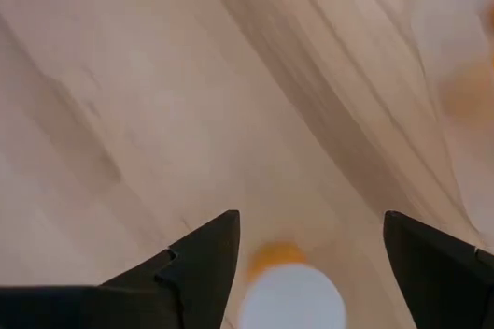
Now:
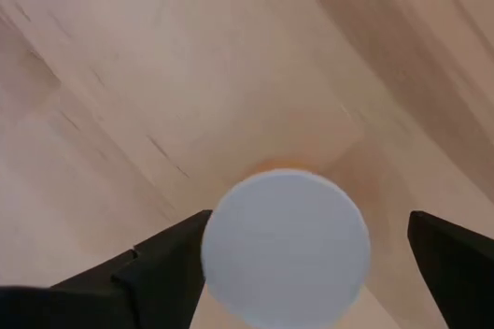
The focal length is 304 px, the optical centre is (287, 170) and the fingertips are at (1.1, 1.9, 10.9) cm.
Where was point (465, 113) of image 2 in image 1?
[415, 213]
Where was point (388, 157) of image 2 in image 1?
[360, 243]
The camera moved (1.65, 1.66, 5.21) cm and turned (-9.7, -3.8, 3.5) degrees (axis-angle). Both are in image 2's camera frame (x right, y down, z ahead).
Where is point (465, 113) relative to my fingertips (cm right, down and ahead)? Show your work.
In image 1: (415, 213)
Lens distortion: small
Corrected for the turn = (415, 213) rotated by (9.7, 3.8, -3.5) degrees = (439, 153)
Disparity in y = 153 - 113 = 40 px
Pixels from centre = 153 - 170 = -17 px
Depth = (focal length · move down - pixels from centre · move ahead) / disparity = (304 · 1.66 - (-17) · 5.21) / 40 = (504.64 - (-88.57)) / 40 = 593.21 / 40 = 14.8 cm
Right of the camera = (x - centre x) · depth / focal length = (465 - 287) · 14.8 / 304 = 8.7 cm
Down from the camera = (y - centre y) · depth / focal length = (113 - 170) · 14.8 / 304 = -2.8 cm
From the fingertips = (right, down, depth) - fingertips = (8.7, -2.8, 14.8) - (1.1, 1.9, 10.9) = (7.6, -4.7, 3.9) cm
Would closing now pinch that exact spot? no
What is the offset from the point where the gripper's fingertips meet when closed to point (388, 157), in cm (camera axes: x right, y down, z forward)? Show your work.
In image 1: (360, 243)
Lens distortion: small
Corrected for the turn = (360, 243) rotated by (9.7, 3.8, -3.5) degrees = (382, 186)
Disparity in y = 186 - 157 = 29 px
Pixels from centre = 186 - 170 = 16 px
Depth = (focal length · move down - pixels from centre · move ahead) / disparity = (304 · 1.66 - 16 · 5.21) / 29 = (504.64 - 83.36) / 29 = 421.28 / 29 = 14.5 cm
Right of the camera = (x - centre x) · depth / focal length = (388 - 287) · 14.5 / 304 = 4.8 cm
Down from the camera = (y - centre y) · depth / focal length = (157 - 170) · 14.5 / 304 = -0.6 cm
From the fingertips = (right, down, depth) - fingertips = (4.8, -0.6, 14.5) - (1.1, 1.9, 10.9) = (3.7, -2.5, 3.6) cm
Would closing now pinch that exact spot? no
